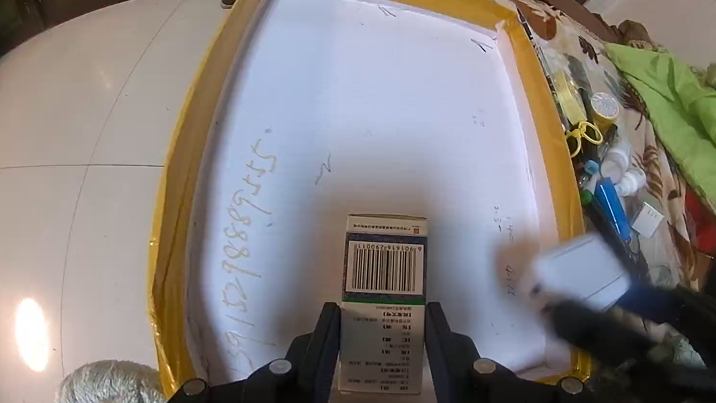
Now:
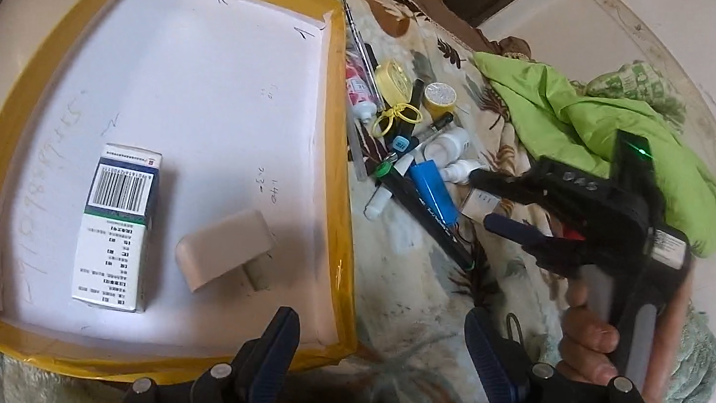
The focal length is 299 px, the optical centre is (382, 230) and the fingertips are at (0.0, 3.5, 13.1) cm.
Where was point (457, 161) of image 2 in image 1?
[625, 174]
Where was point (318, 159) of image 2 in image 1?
[540, 190]
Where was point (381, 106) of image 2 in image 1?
[566, 126]
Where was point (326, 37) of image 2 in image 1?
[506, 50]
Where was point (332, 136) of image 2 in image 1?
[556, 171]
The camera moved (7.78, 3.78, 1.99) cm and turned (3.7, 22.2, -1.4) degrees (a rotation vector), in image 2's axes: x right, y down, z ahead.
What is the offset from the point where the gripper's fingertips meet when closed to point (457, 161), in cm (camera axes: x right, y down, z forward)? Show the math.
Match in image 1: (625, 174)
Lens distortion: too large to triangulate
Estimated depth: about 32.4 cm
Right of the camera: about 8.4 cm
Down from the camera: about -7.9 cm
From the fingertips = (right, down, depth) - fingertips = (8.4, -7.9, 32.4) - (0.0, 3.5, 13.1) = (8.4, -11.4, 19.3) cm
Would closing now pinch that exact spot? no
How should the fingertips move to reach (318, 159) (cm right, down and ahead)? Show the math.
Match in image 1: (540, 190)
Lens distortion: too large to triangulate
Estimated depth: about 20.7 cm
Right of the camera: about -4.6 cm
Down from the camera: about -5.1 cm
From the fingertips = (right, down, depth) - fingertips = (-4.6, -5.1, 20.7) - (0.0, 3.5, 13.1) = (-4.6, -8.6, 7.6) cm
Would closing now pinch that exact spot? no
